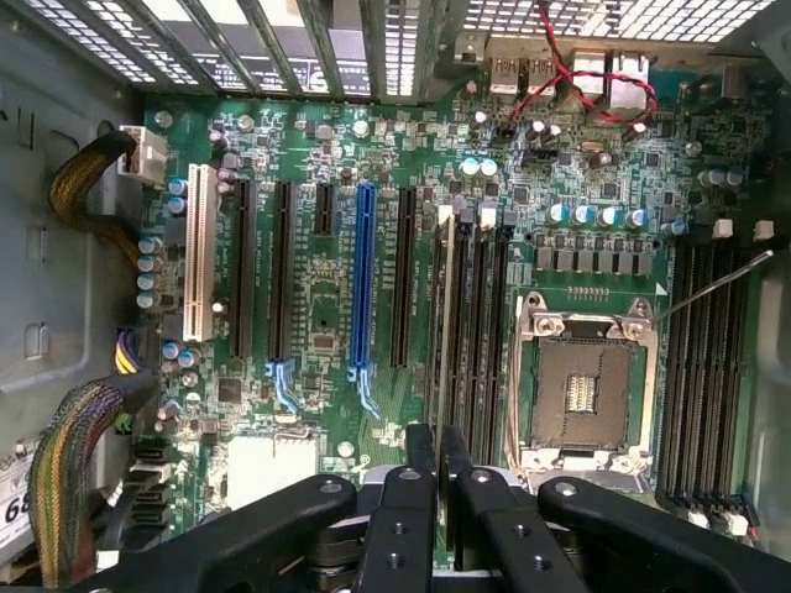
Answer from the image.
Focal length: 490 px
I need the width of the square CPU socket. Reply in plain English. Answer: About 1.9 in across.
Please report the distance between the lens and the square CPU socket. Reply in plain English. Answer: Approximately 9.8 in.
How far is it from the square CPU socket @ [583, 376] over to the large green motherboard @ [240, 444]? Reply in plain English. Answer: Looks like 7.0 in.
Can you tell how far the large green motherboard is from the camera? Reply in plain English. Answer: Approximately 9.6 in.
